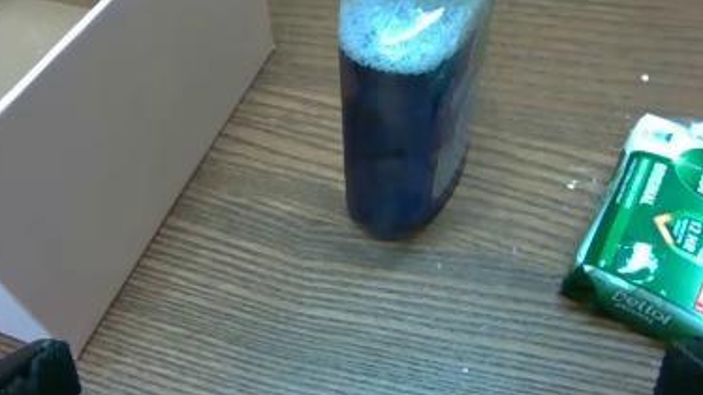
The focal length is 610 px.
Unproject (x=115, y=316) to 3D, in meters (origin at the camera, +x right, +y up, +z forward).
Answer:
(-0.091, -0.046, 0.239)

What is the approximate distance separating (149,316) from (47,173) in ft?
0.252

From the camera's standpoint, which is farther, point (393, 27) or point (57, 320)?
point (57, 320)

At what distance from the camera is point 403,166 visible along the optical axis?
20.9 centimetres

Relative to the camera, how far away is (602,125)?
0.292 m

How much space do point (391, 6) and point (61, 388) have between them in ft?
0.394

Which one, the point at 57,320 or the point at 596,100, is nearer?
the point at 57,320

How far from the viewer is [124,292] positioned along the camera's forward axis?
24.5 centimetres

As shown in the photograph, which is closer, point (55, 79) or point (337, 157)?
point (55, 79)

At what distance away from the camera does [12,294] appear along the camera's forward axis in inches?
7.25

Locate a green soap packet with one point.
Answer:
(675, 224)

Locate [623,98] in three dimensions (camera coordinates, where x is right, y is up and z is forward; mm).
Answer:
(137, 50, 303)

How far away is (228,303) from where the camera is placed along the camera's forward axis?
241mm

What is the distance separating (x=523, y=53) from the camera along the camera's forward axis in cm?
32.4

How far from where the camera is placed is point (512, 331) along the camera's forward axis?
0.232 m

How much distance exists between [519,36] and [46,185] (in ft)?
0.829

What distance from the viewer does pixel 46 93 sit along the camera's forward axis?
0.571 feet

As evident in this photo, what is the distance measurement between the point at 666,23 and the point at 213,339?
29.4 centimetres
